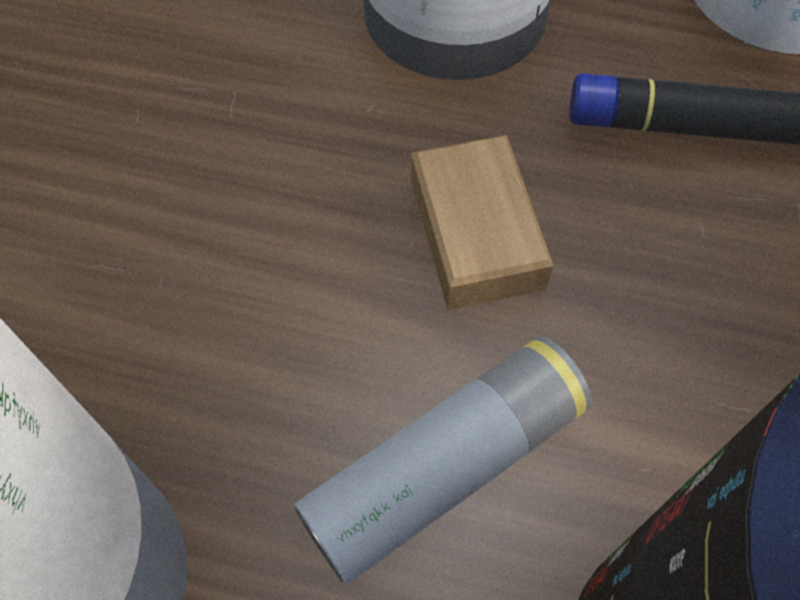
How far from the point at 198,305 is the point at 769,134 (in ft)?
0.540

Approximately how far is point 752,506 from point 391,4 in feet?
0.643

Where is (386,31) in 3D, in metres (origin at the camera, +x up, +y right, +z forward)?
(0.080, -0.004, 0.262)

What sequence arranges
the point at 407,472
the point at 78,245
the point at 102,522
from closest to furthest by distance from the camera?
the point at 102,522, the point at 407,472, the point at 78,245

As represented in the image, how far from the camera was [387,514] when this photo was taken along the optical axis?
18.7cm

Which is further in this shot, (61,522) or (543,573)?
(543,573)

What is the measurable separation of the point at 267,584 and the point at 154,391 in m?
0.056

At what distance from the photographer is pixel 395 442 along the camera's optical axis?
7.69 inches

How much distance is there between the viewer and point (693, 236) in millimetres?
241

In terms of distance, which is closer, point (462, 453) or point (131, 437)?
point (462, 453)

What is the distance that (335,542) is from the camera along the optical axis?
0.183 m

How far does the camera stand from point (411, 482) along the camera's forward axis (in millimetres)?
189

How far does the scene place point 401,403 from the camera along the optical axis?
21.9 cm

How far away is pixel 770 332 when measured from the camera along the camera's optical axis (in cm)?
22.7

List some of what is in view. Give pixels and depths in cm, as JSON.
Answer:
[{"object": "battery", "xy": [443, 457], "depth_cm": 19.1}]

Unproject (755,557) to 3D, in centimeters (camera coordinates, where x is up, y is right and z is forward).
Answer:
(-2.5, 3.5, 8.6)

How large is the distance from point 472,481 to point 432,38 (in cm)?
12.9

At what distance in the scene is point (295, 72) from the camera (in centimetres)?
26.8
